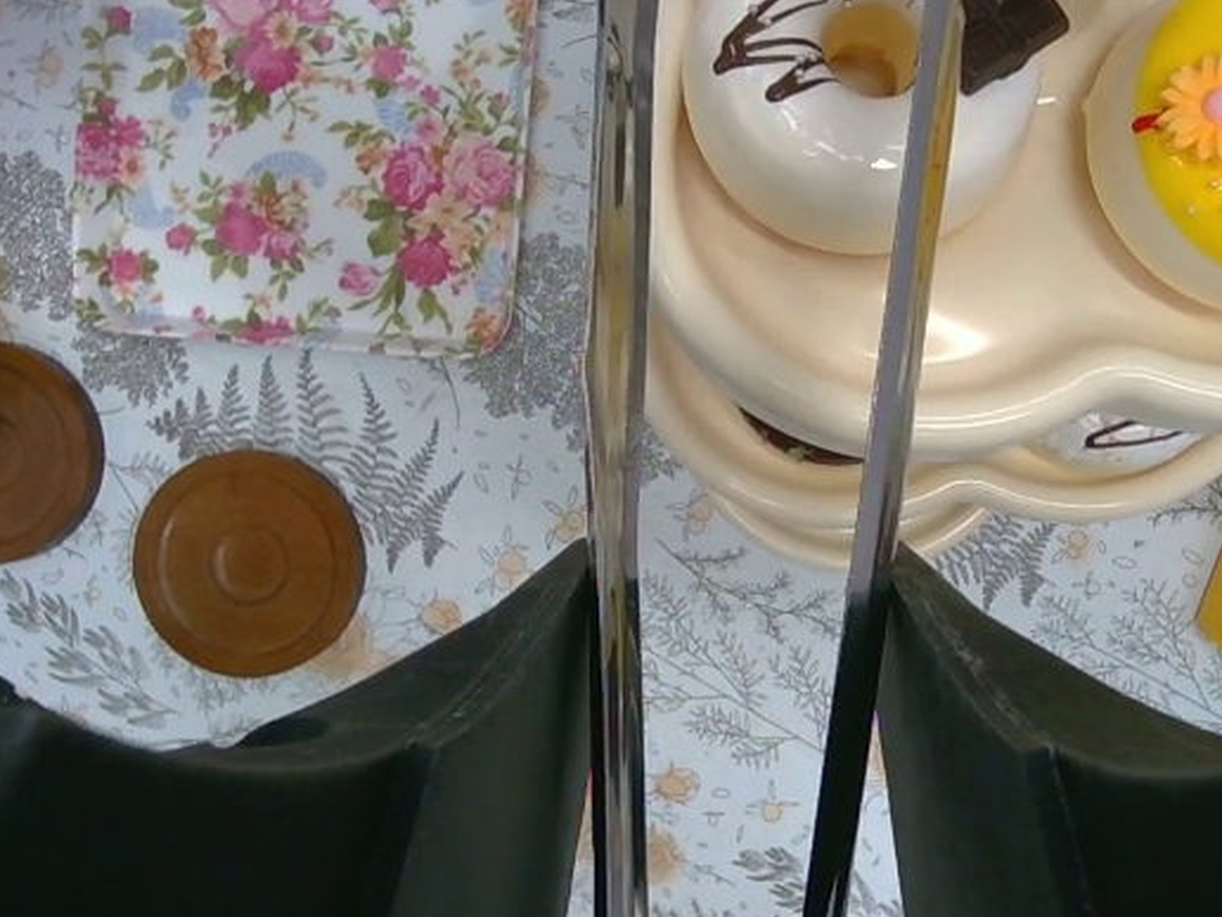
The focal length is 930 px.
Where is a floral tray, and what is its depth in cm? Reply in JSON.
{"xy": [311, 24], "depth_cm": 43.8}
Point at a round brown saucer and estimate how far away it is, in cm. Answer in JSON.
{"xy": [249, 539], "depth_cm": 44.4}
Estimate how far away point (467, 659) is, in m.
0.093
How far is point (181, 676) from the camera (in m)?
0.457
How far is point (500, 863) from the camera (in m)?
0.084
